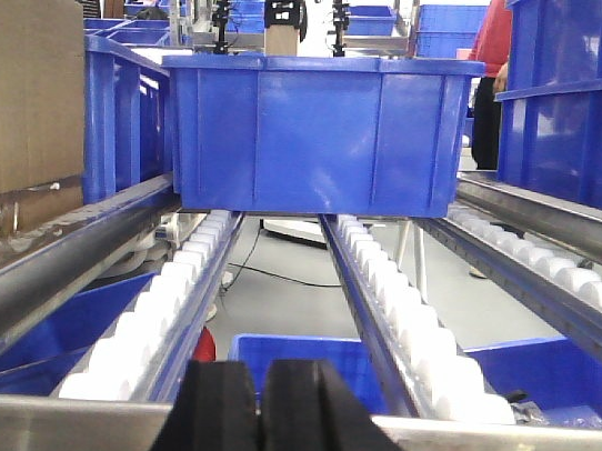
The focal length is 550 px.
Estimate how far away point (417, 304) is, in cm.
34.9
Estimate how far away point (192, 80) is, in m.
0.620
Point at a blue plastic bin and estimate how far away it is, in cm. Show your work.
Pixel: (357, 136)
Edge pixels: (174, 130), (460, 139)
Span in the image = √((460 − 174)² + (139 − 130)²) = 286 px
Actual span ≈ 32.8 cm
Depth = focal length × actual span ÷ span in the image = 550 × 32.8 ÷ 286 = 63.1 cm
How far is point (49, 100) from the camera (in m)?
0.465
